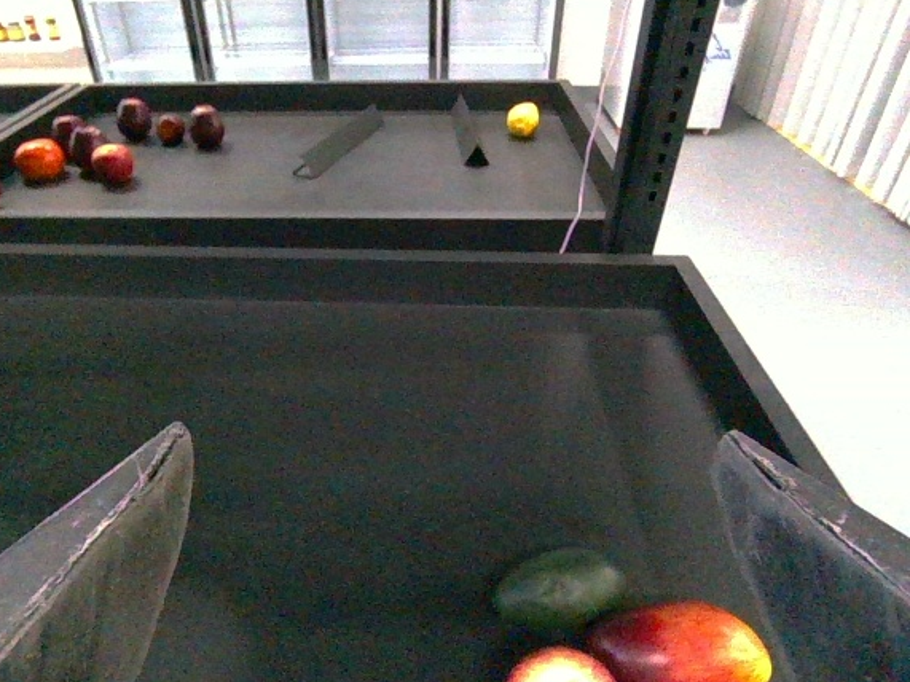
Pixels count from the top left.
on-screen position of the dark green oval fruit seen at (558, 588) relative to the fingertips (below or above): below
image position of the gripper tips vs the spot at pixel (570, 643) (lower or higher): higher
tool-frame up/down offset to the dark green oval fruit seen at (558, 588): 14 in down
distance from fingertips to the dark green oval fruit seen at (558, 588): 17 in
